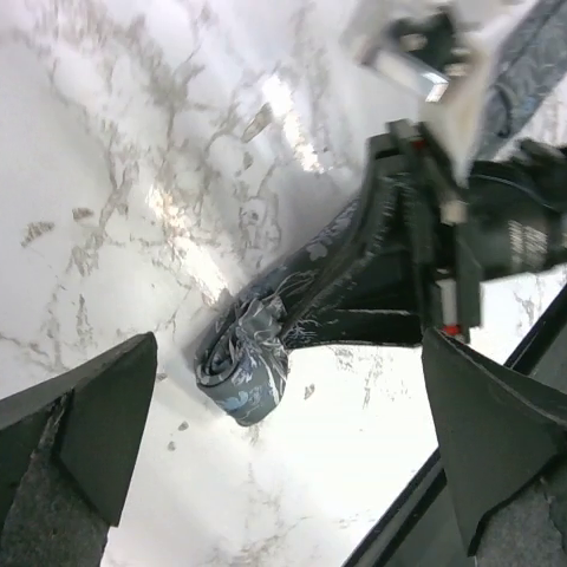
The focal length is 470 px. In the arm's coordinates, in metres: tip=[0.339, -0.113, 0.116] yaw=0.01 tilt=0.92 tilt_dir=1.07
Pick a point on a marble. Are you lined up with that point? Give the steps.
Marble: pixel (118, 156)
Where the gripper would land if lowered vertically: (174, 301)
Error right in the image ≈ -0.026 m
Error up in the image ≈ 0.072 m
Image right, in the arm's axes = (cos(yaw), sin(yaw)) = (cos(0.01), sin(0.01)) = (1.000, 0.010)
Image up, in the arm's axes = (-sin(yaw), cos(yaw)) = (-0.010, 1.000)
Move = error right · image right + error up · image up = -0.026 · (1.000, 0.010) + 0.072 · (-0.010, 1.000) = (-0.027, 0.072) m
Target = tip + move = (0.339, -0.113) + (-0.027, 0.072) = (0.312, -0.041) m
Length of the move = √((-0.027)² + 0.072²) = 0.077 m
Lined up (within 0.02 m)? 0.077 ≥ 0.02, so no
